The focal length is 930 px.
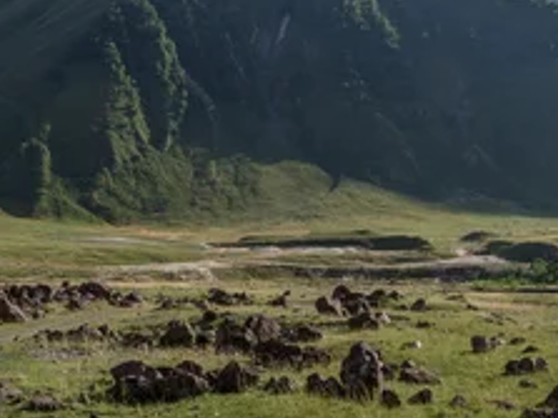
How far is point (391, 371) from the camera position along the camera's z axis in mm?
41772

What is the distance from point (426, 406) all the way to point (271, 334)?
73.9 ft

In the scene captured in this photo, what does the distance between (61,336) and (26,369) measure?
12641mm

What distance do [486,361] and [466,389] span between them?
932 cm

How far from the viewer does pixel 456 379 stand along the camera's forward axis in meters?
41.3

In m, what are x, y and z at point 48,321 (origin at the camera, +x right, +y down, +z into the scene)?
(-16.99, 8.34, 69.95)

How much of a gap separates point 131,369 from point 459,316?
4029cm

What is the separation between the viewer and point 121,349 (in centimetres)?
5383

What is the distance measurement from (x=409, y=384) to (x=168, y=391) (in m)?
10.1

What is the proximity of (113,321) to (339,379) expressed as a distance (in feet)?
109

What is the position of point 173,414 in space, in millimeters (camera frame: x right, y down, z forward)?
(-3701, 7293, 33466)

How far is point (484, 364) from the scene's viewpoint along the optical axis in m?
46.4

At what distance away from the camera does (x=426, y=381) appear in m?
39.8

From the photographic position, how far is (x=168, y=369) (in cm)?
4022

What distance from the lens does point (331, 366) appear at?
1793 inches

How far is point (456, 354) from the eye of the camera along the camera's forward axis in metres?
50.3

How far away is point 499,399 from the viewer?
117ft

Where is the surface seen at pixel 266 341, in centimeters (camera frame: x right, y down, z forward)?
(-65, 733, 5161)
